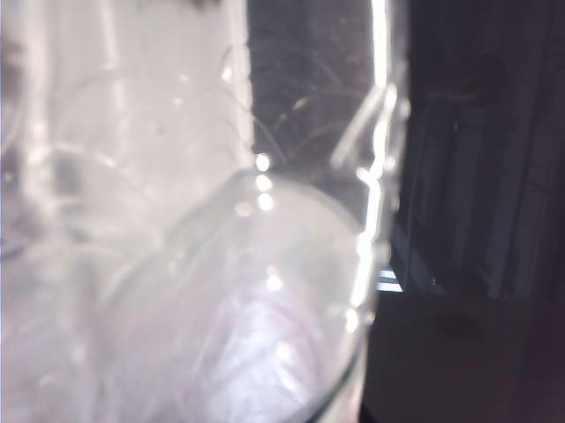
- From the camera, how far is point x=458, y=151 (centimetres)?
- Maybe 45.3 centimetres.
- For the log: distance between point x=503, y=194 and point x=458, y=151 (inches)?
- Around 2.8 inches.
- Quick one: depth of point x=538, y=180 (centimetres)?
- Somewhere near 45.8 centimetres.
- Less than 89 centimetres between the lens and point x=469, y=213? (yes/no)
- yes
